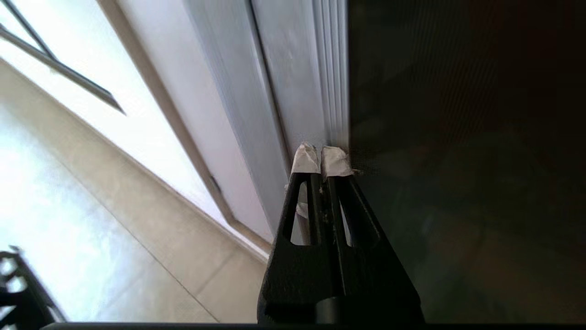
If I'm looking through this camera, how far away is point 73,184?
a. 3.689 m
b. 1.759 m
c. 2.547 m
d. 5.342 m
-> b
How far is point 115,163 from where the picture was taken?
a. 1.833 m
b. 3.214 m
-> a
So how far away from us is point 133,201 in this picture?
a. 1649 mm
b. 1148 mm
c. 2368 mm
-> a
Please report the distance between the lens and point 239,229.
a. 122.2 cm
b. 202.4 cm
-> a
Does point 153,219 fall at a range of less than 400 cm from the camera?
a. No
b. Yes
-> b
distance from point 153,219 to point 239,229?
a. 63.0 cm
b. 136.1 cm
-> a
